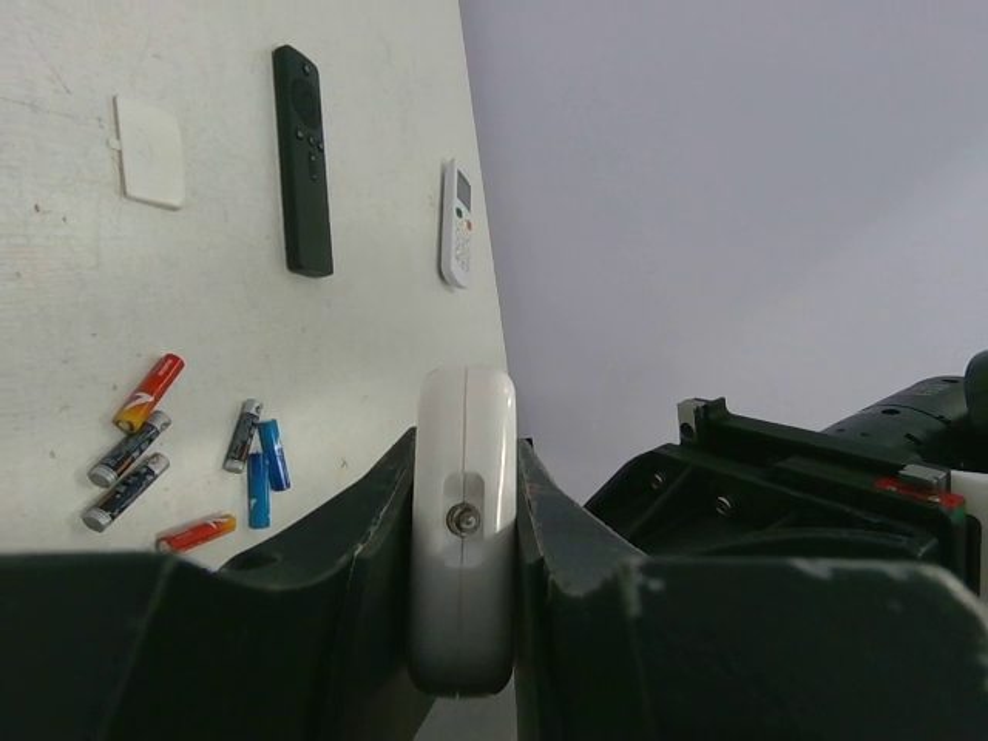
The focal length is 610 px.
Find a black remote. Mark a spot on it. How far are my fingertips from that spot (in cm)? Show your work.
Where the fingertips would meet: at (470, 447), depth: about 14.9 cm
Black remote: at (301, 161), depth: about 40.0 cm
Forward = object depth - fingertip depth = 40.0 - 14.9 = 25.1 cm
Right of the fingertips: about -12.0 cm
Down from the fingertips: about -16.0 cm
Total distance = sqrt(forward^2 + right^2 + down^2) = sqrt(25.1^2 + (-12.0)^2 + (-16.0)^2) = 32.1 cm
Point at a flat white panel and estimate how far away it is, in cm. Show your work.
Pixel: (150, 150)
Edges: (145, 104), (155, 204)
Apparent span = sqrt((155 - 145)^2 + (204 - 104)^2) = 100 px
True span: about 5.0 cm
Distance = focal length * true span / apparent span = 610 * 5.0 / 100 = 30.5 cm
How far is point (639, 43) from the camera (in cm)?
73.0
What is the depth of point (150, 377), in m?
0.283
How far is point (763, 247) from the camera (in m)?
0.732
